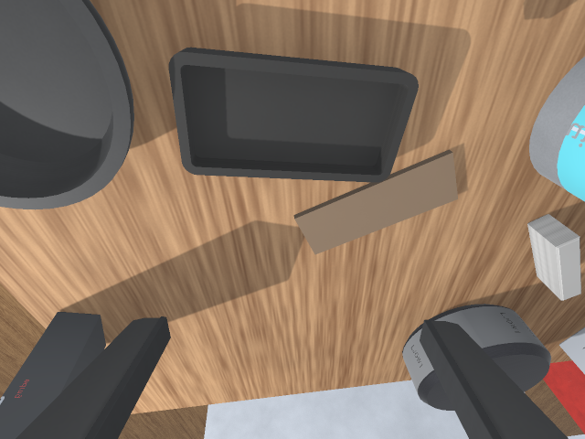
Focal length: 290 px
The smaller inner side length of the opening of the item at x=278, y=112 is 3 cm.
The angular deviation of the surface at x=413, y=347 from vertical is 0°.
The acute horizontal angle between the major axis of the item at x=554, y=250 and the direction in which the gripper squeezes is 56°.
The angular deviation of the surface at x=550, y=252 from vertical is 0°.
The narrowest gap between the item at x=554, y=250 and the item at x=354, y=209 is 5 cm.
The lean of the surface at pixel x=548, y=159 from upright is 0°.
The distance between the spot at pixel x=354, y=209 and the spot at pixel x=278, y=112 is 6 cm.
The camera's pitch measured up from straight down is 37°.
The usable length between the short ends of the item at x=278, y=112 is 7 cm.
